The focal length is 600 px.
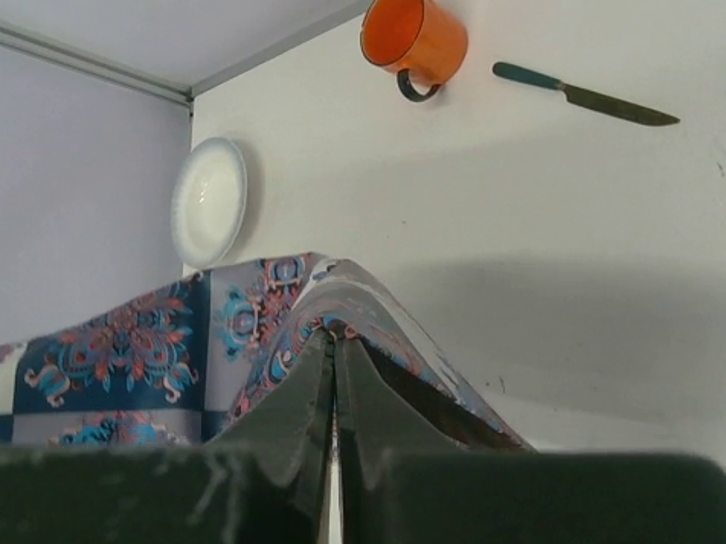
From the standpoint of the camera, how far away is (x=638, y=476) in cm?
3.4

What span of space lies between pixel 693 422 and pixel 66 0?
90.1 cm

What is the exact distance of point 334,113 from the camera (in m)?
0.795

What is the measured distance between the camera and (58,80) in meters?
0.948

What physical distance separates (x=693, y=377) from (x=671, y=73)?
255 mm

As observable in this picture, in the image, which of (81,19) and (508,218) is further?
(81,19)

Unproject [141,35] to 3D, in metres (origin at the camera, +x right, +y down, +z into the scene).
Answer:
(-0.344, -0.366, 0.899)

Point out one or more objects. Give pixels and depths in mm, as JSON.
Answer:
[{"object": "teal-handled knife", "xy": [583, 93], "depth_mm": 561}, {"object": "white plate", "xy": [211, 200], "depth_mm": 955}]

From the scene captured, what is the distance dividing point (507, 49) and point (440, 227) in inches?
7.83

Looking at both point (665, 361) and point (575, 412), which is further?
point (575, 412)

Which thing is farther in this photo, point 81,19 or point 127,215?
point 127,215

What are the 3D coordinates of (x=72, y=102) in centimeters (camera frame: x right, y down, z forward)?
(-48.4, -28.2, 96.3)

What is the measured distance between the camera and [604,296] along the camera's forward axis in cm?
52.9

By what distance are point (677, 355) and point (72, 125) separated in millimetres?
930

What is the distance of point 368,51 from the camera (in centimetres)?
64.4

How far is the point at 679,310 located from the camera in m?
0.487

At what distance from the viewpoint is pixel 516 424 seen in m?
0.572

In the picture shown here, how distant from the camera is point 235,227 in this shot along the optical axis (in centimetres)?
87.4
